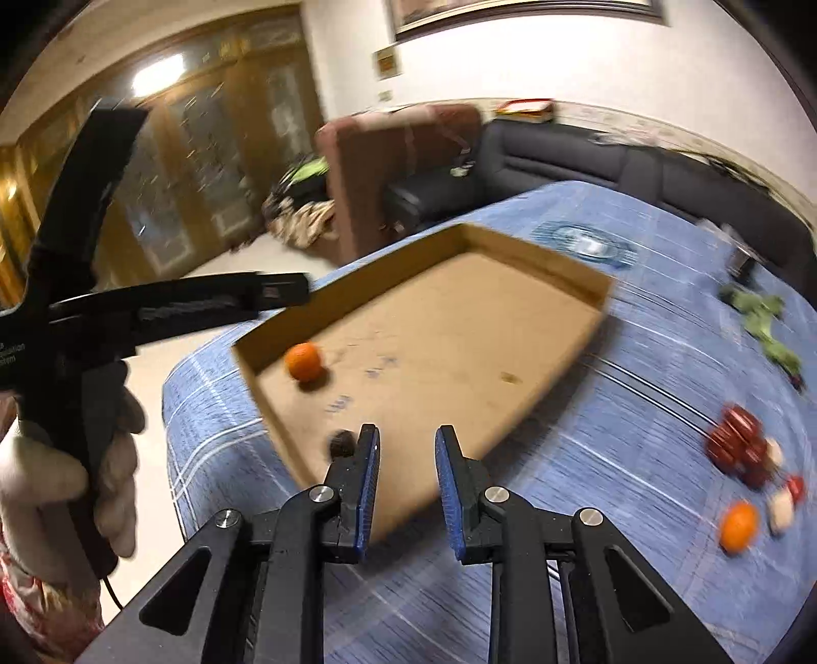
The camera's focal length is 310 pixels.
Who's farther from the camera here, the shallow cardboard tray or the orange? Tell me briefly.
The shallow cardboard tray sits farther back.
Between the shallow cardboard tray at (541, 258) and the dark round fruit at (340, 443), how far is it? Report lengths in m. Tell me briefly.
Somewhere around 0.266 m.
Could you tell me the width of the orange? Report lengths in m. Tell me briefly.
0.031 m wide.
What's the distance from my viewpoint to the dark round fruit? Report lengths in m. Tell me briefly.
Maybe 0.190 m.
